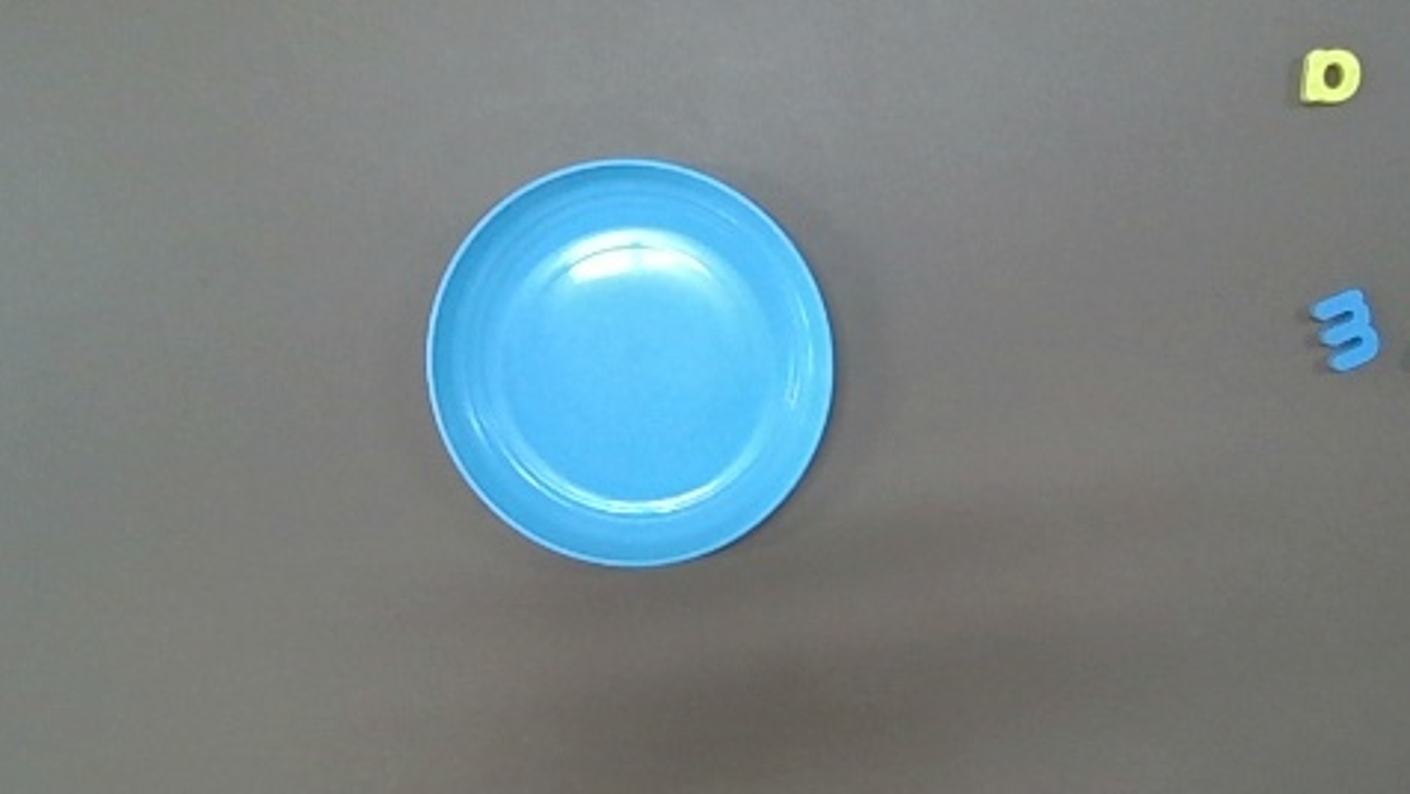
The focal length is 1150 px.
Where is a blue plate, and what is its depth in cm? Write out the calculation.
Pixel: (629, 327)
Edge pixels: (629, 161), (629, 564)
Span in the image = 564 - 161 = 403 px
Physical span ≈ 19.7 cm
Distance = focal length × physical span / span in the image = 1150 × 19.7 / 403 = 56.2 cm
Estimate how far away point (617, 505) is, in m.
0.581
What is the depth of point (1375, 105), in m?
0.546
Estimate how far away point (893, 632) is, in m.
0.593
